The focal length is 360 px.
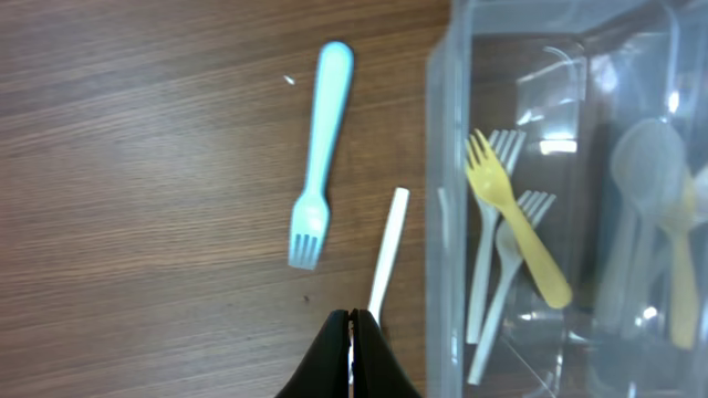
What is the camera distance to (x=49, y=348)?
0.929ft

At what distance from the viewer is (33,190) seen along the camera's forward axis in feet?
0.85

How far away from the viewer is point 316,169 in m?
0.26

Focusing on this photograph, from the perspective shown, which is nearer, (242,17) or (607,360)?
(242,17)

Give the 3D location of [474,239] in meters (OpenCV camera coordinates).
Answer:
(0.091, 0.030, 0.273)

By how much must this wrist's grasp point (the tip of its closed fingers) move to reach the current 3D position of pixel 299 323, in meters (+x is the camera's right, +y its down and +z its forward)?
(-0.042, 0.064, 0.188)

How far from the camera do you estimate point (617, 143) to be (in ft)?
0.85

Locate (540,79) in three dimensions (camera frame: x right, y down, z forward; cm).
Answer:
(13.1, -8.5, 25.0)

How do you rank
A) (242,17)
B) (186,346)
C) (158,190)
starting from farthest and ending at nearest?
(186,346) → (158,190) → (242,17)

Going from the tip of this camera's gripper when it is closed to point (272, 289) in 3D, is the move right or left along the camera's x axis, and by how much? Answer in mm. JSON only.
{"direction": "left", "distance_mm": 62}

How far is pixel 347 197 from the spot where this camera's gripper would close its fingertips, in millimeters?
174

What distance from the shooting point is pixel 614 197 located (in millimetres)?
267

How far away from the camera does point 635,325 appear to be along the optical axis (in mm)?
285

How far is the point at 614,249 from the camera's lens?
0.28m

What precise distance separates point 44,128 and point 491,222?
0.33m

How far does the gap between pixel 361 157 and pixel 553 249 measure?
16.5cm

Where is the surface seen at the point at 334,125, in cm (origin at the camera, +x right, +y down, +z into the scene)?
(-1.4, -5.2, 25.3)

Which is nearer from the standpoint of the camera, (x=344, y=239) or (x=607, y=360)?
(x=344, y=239)

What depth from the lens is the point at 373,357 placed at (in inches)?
2.63

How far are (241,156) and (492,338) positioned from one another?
0.797 feet

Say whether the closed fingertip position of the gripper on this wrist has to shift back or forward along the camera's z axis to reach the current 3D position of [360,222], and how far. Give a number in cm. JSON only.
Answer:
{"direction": "forward", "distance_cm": 17.4}

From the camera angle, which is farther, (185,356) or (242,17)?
(185,356)

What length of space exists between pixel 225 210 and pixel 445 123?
0.17 meters

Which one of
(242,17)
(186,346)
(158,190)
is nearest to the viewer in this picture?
(242,17)

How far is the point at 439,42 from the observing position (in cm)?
24.7

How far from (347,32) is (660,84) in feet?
0.73

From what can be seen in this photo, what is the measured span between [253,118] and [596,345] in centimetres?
32.4
